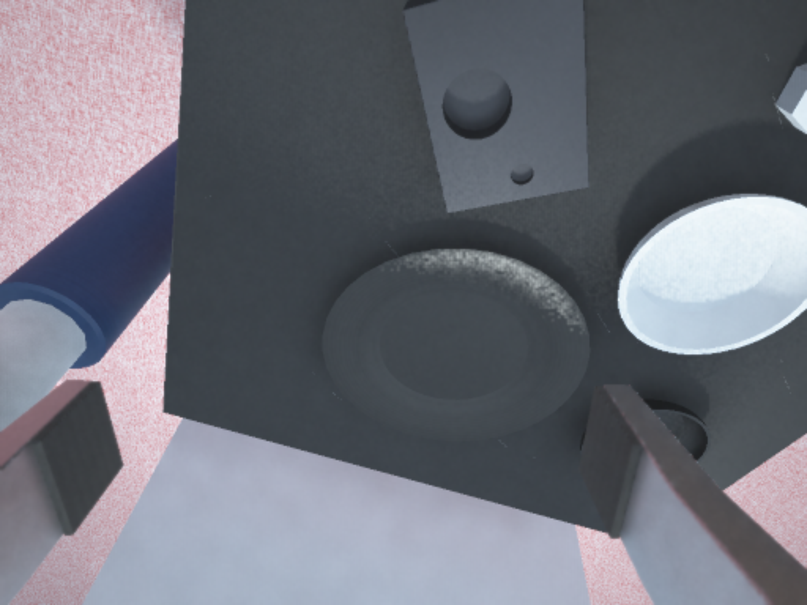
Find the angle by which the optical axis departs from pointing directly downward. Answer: 39 deg
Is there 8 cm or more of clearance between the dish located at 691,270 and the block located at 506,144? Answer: No
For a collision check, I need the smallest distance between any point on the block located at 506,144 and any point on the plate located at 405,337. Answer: 3 cm
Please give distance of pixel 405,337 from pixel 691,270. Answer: 20 cm
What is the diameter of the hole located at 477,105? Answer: 3 cm
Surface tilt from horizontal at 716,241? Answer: 0 deg
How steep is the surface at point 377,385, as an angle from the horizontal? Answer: 17 deg
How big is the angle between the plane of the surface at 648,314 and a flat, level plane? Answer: 54 deg
